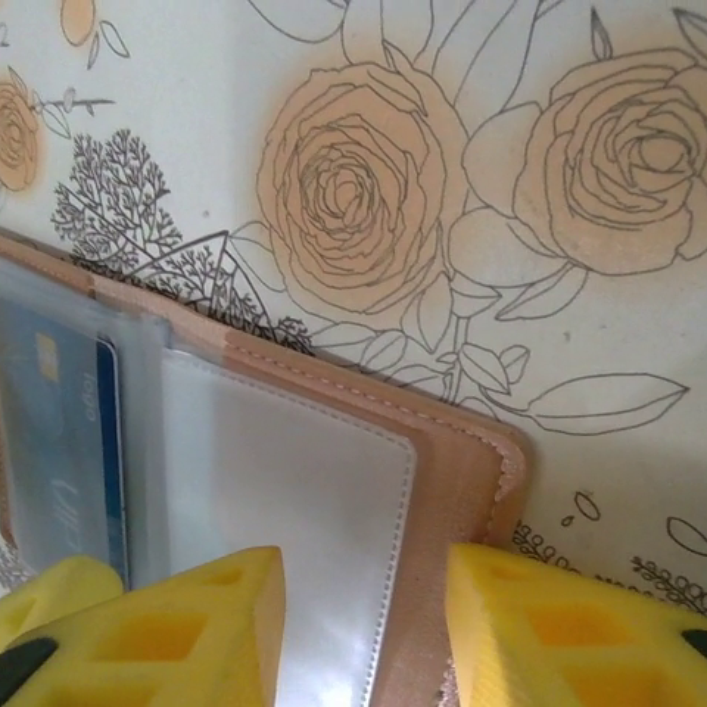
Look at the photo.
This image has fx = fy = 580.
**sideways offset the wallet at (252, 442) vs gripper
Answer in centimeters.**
Left by 2.2 cm.

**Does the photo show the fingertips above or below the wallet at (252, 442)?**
Below.

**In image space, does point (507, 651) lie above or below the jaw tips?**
Below.

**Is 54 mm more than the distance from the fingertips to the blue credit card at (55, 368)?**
No.

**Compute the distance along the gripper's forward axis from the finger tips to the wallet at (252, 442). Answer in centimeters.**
Approximately 2.8 cm.

